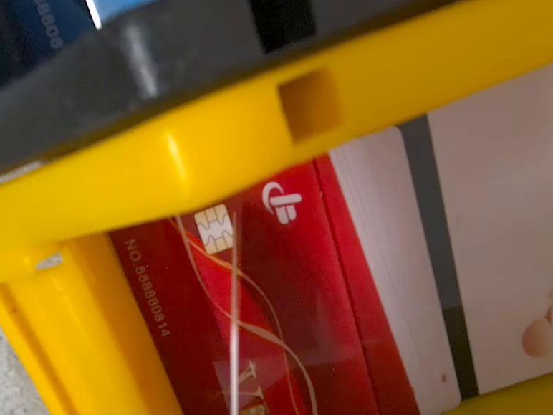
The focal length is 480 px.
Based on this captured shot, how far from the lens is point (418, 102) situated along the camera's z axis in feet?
0.200

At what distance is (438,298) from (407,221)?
0.025 meters

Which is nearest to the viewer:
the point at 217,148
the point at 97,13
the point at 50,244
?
the point at 217,148

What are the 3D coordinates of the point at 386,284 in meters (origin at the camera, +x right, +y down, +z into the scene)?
(0.029, 0.020, 0.135)

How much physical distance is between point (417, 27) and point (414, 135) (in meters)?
0.075

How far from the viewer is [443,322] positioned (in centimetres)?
14.4

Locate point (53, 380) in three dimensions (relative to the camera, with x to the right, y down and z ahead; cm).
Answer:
(-4.7, 3.4, 9.3)

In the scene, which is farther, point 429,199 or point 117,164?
point 429,199

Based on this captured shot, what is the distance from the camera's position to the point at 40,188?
66mm

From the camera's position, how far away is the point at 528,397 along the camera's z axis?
150 mm

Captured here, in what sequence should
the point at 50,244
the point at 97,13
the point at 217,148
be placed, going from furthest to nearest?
the point at 97,13
the point at 50,244
the point at 217,148

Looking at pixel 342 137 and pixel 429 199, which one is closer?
pixel 342 137

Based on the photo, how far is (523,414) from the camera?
0.144 meters

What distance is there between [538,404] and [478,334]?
0.026 metres

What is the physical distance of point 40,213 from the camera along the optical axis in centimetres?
6.8

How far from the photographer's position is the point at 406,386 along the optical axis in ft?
0.468

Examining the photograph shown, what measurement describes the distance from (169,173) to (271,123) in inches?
0.49

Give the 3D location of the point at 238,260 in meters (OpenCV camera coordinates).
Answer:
(-0.011, 0.013, 0.123)

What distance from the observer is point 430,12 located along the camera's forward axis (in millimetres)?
62

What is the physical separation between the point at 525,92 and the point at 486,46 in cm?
8.2

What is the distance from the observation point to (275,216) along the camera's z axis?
0.122 m

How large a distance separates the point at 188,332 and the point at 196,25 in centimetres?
9.1

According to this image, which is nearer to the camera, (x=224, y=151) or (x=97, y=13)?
(x=224, y=151)
